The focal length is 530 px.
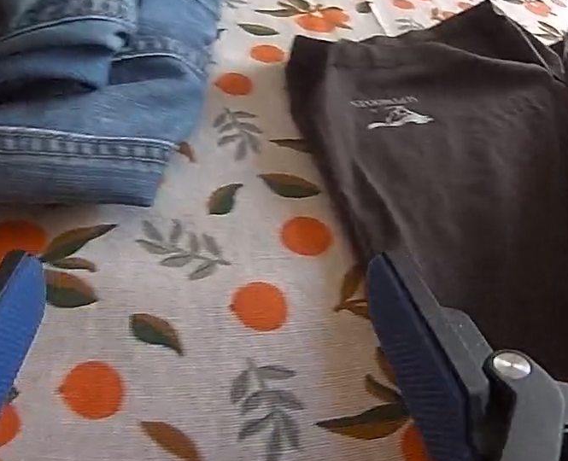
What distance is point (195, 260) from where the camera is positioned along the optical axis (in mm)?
196

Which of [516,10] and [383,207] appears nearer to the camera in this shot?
[383,207]

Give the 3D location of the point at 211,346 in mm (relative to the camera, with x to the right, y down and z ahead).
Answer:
(-23, 40, 175)

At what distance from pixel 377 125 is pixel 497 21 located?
0.159m

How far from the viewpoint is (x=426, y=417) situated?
0.086 metres

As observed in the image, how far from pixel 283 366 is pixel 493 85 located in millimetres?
221

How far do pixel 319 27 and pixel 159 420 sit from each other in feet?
0.878

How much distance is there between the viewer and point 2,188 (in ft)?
0.535

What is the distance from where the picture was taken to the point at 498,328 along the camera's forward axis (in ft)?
0.621

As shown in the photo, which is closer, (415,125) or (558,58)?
(415,125)

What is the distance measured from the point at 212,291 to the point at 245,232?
0.032 meters

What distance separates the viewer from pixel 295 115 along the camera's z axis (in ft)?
0.857

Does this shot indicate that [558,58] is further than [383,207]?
Yes

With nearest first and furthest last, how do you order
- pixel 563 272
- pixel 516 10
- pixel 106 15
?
pixel 106 15, pixel 563 272, pixel 516 10

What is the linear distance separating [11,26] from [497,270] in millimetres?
206

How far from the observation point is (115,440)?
14.7cm

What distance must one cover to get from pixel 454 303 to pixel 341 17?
0.231 m

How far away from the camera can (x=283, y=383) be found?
17.1 cm

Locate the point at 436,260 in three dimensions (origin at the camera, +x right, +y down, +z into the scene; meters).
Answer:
(0.062, 0.014, 0.208)

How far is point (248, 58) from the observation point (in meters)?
0.293

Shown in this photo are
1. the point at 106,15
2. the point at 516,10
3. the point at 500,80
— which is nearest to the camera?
the point at 106,15

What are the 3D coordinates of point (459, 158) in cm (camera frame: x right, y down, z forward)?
(8.9, -3.3, 25.3)

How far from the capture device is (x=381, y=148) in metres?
0.249
